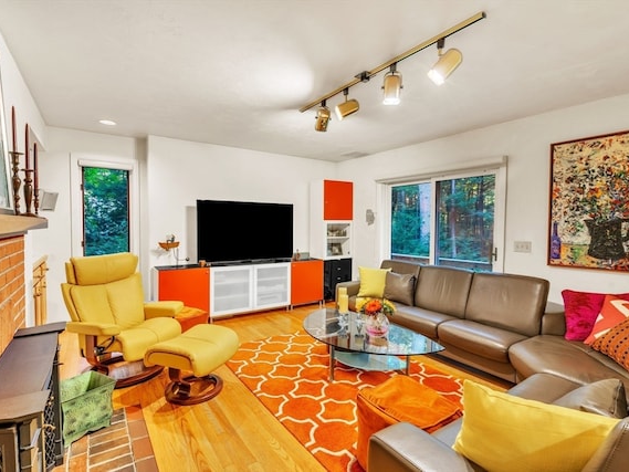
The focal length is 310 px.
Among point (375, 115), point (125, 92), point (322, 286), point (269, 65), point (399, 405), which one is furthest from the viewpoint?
point (322, 286)

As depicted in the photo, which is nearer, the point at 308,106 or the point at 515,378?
the point at 515,378

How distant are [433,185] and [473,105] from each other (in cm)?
148

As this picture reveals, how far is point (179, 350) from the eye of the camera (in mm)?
2182

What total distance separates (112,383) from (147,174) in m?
2.87

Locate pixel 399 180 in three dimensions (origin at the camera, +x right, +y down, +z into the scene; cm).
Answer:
(131, -85, 480)

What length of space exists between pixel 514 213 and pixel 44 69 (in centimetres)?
446

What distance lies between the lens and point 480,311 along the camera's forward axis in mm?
3073

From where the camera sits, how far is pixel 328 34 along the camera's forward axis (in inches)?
73.5

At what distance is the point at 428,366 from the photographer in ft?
9.59

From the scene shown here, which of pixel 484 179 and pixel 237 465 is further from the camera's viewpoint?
pixel 484 179

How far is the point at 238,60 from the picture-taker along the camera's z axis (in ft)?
7.04

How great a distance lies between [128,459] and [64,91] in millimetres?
2891

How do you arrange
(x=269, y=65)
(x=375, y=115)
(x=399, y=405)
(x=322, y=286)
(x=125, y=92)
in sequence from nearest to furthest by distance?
(x=399, y=405) → (x=269, y=65) → (x=125, y=92) → (x=375, y=115) → (x=322, y=286)

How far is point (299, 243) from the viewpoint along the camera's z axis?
5.41 meters

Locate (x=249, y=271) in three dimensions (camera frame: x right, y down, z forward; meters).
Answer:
(-0.93, 0.50, 4.46)

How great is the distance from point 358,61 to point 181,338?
243 cm

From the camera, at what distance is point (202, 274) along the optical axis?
4088 mm

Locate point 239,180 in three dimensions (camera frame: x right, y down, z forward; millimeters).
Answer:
(-1151, -849, 4791)

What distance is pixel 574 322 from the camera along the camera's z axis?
2506mm

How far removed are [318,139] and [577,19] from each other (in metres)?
2.88

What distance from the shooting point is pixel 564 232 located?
3.08m

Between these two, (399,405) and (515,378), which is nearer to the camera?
(399,405)
